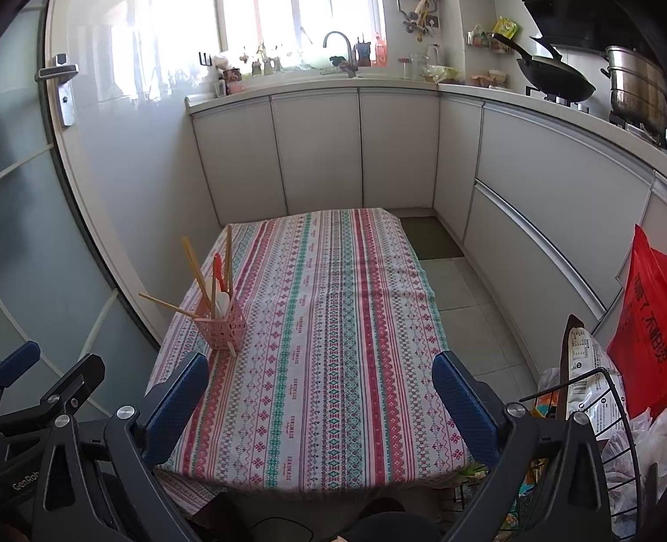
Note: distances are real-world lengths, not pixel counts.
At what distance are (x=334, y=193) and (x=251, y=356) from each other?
1.050 meters

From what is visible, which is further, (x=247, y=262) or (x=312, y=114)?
(x=312, y=114)

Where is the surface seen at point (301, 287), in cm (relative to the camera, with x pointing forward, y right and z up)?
(63.9, -7.7, -4.0)

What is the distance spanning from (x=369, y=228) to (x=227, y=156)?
85.2cm

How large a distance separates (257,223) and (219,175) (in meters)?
0.569

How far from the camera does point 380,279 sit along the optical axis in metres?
0.642

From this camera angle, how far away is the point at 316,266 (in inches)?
27.36

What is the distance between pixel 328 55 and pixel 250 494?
1848 mm

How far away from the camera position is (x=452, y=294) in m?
1.019

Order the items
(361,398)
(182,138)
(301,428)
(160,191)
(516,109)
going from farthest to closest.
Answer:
(182,138) > (160,191) > (516,109) > (361,398) > (301,428)

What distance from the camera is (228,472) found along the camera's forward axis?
1.003 feet

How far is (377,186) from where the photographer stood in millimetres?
1340

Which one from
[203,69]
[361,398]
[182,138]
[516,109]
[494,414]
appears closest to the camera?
[494,414]

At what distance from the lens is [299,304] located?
0.588 m

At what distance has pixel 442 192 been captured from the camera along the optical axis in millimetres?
1279

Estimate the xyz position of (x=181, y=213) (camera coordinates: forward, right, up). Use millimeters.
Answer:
(994, -644, 251)

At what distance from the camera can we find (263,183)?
1.291 meters

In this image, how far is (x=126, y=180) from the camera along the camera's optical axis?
24.47 inches

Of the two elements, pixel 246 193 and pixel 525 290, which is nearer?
pixel 525 290

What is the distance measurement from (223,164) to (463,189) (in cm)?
115.0

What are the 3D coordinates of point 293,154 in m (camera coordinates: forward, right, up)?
(1.205, -0.190, 0.567)

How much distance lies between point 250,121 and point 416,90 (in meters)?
0.801

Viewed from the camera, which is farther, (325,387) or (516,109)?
(516,109)
